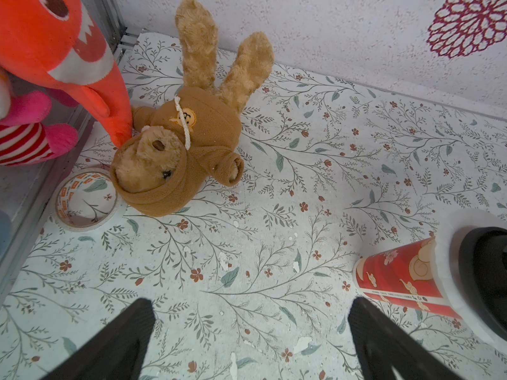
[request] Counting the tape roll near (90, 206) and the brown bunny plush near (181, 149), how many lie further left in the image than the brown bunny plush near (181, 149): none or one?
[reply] one
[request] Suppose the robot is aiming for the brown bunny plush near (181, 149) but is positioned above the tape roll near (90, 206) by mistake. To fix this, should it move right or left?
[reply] right
